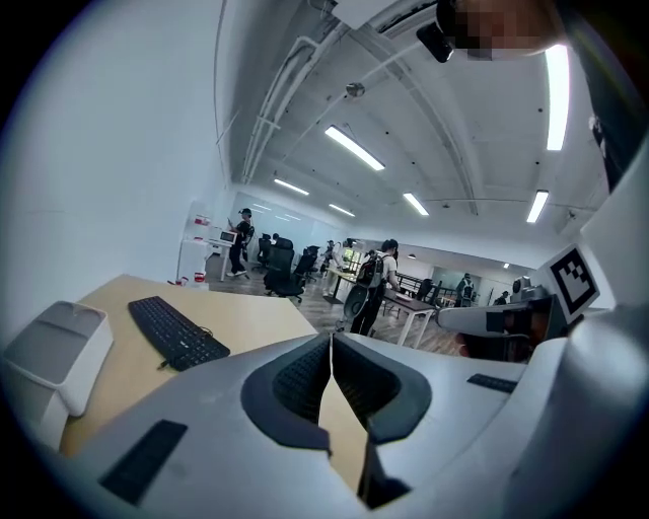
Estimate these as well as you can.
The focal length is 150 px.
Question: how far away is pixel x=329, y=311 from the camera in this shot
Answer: Approx. 2.85 m.

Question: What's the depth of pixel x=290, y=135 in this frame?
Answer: Approx. 3.06 m.

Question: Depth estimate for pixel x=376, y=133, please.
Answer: Approx. 2.38 m.

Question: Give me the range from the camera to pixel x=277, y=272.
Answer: Approx. 2.32 m.

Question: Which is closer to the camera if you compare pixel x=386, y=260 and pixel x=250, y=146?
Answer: Pixel x=386, y=260.

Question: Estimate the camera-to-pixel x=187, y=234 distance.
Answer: Approx. 1.37 m.

